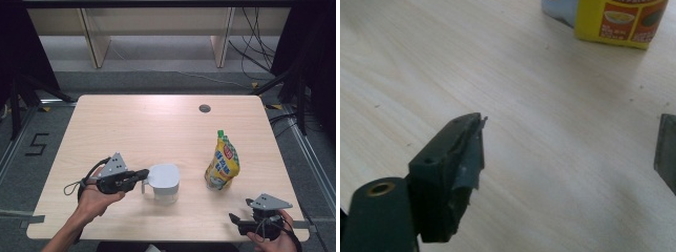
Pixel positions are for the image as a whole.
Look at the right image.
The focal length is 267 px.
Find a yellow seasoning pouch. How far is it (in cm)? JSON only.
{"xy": [616, 1], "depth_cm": 13.0}
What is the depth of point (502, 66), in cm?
16.1
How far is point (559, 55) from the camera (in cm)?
16.5
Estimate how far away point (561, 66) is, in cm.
16.1
